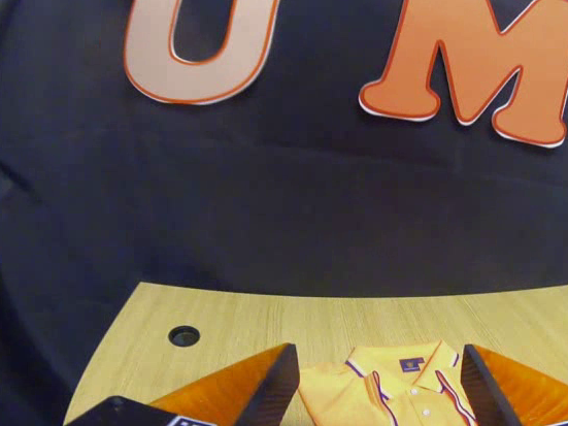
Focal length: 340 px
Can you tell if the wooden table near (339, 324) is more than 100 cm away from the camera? No.
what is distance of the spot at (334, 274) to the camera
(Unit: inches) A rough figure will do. I'd estimate 24 in.
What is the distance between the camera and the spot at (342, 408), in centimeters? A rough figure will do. The depth is 38 cm.
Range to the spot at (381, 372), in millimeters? Depth: 436 mm.
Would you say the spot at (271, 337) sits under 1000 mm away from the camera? Yes.
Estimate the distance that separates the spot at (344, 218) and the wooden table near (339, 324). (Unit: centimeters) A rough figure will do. 23 cm or so.
